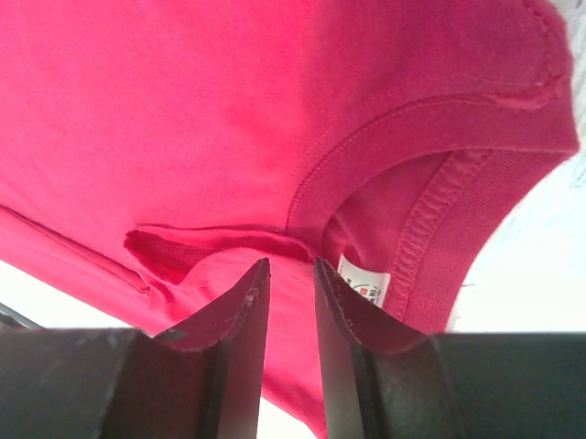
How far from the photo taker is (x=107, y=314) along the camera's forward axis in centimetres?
35.8

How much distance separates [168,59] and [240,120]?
0.040 m

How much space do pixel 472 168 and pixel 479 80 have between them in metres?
0.030

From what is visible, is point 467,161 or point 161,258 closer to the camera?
point 467,161

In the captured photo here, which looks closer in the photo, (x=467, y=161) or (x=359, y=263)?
(x=467, y=161)

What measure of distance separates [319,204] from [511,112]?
7.9 cm

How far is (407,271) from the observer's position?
15.3 centimetres

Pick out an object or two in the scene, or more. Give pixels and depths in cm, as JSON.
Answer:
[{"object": "small white label", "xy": [366, 285], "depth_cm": 15.8}]

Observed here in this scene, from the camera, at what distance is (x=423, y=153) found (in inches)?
4.73

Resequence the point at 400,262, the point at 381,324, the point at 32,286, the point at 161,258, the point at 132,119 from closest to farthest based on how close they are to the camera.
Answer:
the point at 381,324
the point at 400,262
the point at 132,119
the point at 161,258
the point at 32,286

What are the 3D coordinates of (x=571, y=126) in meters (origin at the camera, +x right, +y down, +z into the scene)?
(0.077, -0.027, 0.098)

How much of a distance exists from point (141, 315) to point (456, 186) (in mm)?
292

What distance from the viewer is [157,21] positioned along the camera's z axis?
14.3cm

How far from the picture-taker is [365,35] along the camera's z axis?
110 millimetres

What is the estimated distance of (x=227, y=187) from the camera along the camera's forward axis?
18.0 cm

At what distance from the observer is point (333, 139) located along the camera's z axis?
136 mm

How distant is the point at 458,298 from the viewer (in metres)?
0.157

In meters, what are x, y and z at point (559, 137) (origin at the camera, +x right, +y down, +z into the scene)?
(0.075, -0.025, 0.100)
